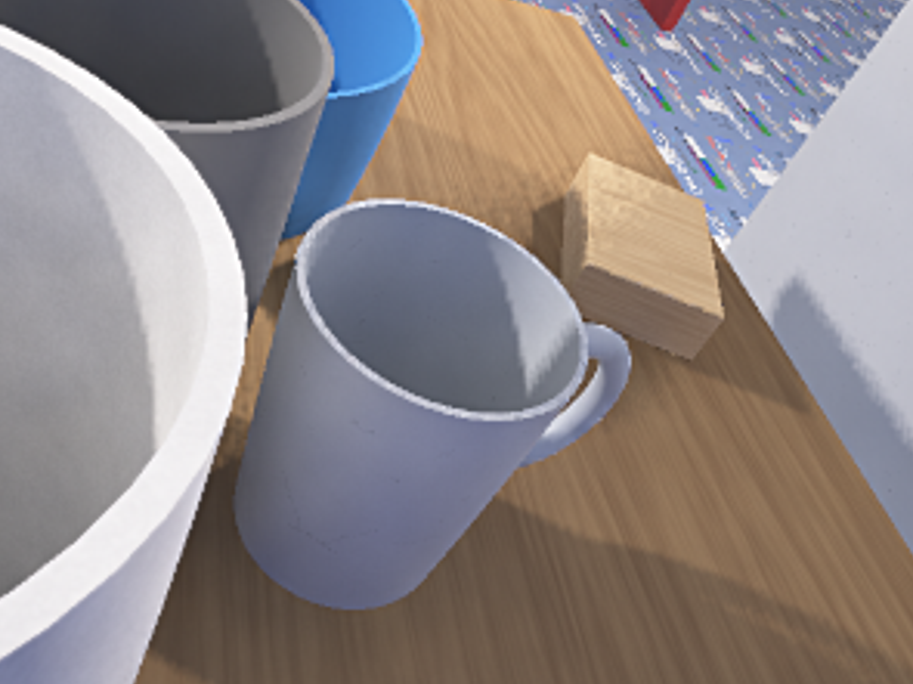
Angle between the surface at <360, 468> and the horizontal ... 87°
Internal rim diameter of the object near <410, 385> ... 0.07 meters
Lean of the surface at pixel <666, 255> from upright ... 90°
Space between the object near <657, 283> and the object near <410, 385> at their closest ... 0.11 meters
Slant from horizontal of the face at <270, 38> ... 90°
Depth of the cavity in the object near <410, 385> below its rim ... 0.09 meters
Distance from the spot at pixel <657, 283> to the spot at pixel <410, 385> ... 0.15 meters
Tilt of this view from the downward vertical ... 50°
